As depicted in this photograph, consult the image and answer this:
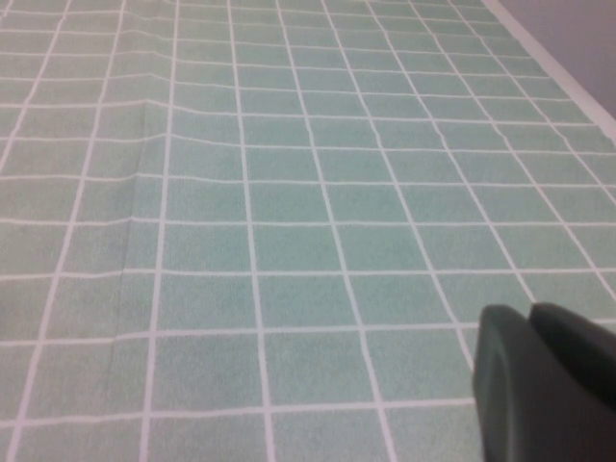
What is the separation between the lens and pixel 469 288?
12.60 inches

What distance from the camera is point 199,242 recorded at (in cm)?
32.4

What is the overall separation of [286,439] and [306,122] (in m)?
0.256

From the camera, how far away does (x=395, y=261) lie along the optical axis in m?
0.329

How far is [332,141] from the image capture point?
41.7 centimetres

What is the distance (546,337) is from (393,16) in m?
0.564

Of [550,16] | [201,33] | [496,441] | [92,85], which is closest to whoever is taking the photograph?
[496,441]

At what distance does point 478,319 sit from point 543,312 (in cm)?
19.8

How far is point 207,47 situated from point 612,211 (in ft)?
1.129

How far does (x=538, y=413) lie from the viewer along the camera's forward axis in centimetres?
8.2

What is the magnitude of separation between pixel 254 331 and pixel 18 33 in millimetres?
370

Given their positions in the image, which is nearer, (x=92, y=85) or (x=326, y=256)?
(x=326, y=256)

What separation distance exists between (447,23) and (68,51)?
0.369 m

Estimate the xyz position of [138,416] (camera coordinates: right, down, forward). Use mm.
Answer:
(-69, 71, 242)

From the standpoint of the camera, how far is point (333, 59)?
20.32 inches

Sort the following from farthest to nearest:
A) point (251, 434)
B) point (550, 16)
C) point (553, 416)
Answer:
1. point (550, 16)
2. point (251, 434)
3. point (553, 416)

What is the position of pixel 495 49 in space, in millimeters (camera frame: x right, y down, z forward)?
(183, -188, 570)

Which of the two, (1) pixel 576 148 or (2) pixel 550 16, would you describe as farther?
(2) pixel 550 16

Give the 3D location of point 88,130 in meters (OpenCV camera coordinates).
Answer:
(-0.146, -0.076, 0.393)

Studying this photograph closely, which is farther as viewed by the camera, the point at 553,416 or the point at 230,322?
the point at 230,322

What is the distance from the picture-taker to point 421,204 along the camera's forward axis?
1.219ft

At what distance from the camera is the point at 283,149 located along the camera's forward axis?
402 mm

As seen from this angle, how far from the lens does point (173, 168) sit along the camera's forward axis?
0.372 m
